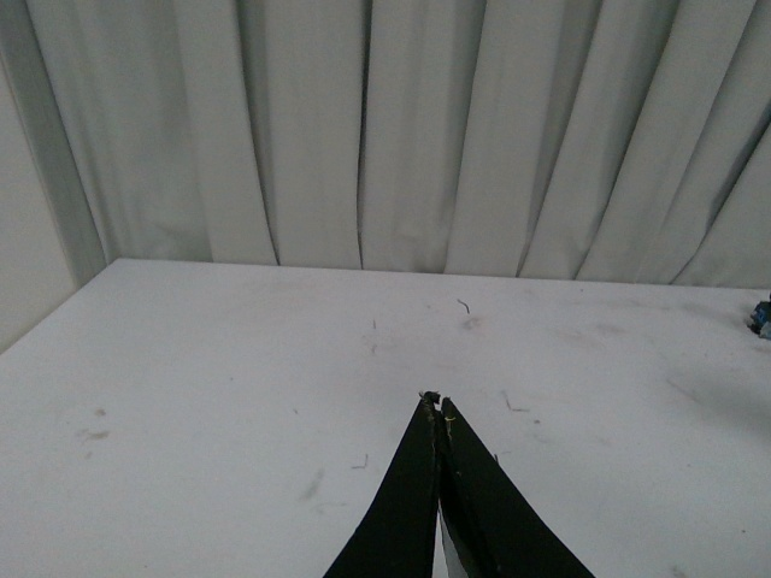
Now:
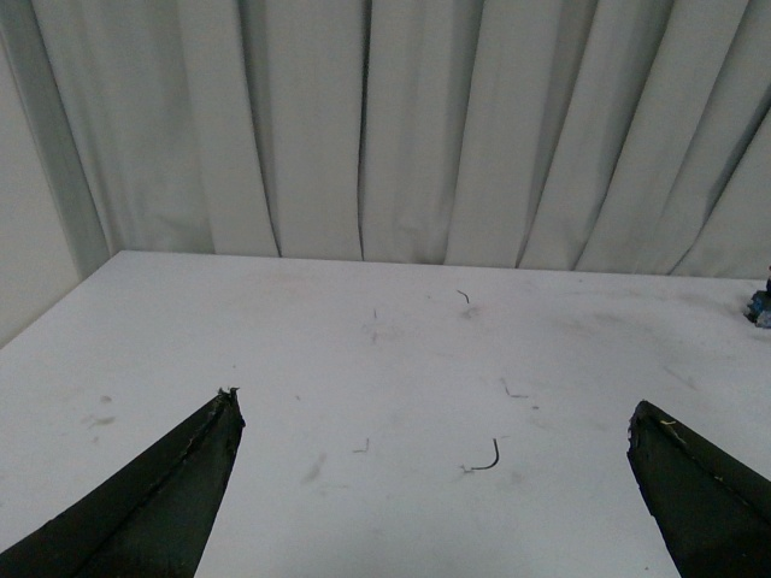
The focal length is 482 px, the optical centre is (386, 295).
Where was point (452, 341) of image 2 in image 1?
[452, 352]
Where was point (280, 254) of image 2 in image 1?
[278, 263]
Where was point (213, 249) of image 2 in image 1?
[211, 257]
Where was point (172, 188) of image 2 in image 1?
[170, 196]
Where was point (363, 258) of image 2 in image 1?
[362, 266]
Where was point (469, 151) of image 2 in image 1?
[469, 159]
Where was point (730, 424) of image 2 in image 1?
[735, 439]
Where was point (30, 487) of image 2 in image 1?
[21, 505]
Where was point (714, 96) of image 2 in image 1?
[717, 106]
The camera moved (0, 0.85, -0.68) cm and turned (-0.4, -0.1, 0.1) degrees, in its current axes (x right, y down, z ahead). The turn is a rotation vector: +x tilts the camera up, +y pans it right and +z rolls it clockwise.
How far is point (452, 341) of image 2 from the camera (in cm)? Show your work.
Match in image 1: (452, 352)
Lens distortion: small
With the camera's turn undone = (452, 352) rotated by (0.4, 0.1, -0.1) degrees = (453, 348)
Disparity in y = 348 - 341 = 7 px, too small to triangulate
Depth by eye: about 55.5 cm
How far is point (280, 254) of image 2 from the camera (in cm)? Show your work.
Match in image 1: (278, 263)
Lens distortion: small
With the camera's turn undone = (278, 263) rotated by (0.4, 0.1, -0.1) degrees = (279, 260)
Disparity in y = 260 - 254 = 6 px, too small to triangulate
Depth by eye: about 70.8 cm
